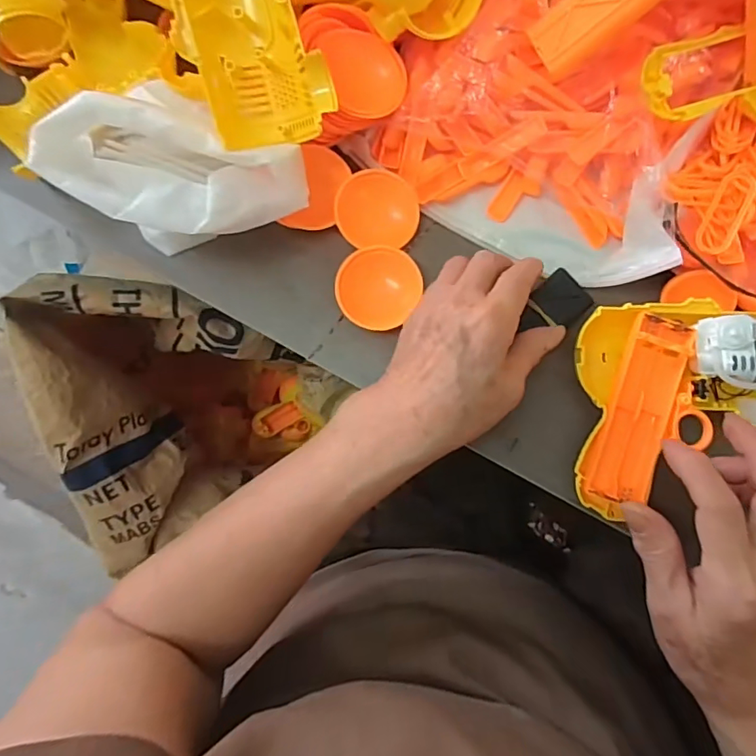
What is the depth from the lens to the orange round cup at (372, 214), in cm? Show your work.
Edges: (334, 209), (419, 209)
Physical span parallel to the image plane ~ 5.7 cm
Span in the image = 419 - 334 = 85 px
Focal length ~ 500 px
Distance from the camera = focal length * physical span / span in the image = 500 * 5.7 / 85 = 33.5 cm
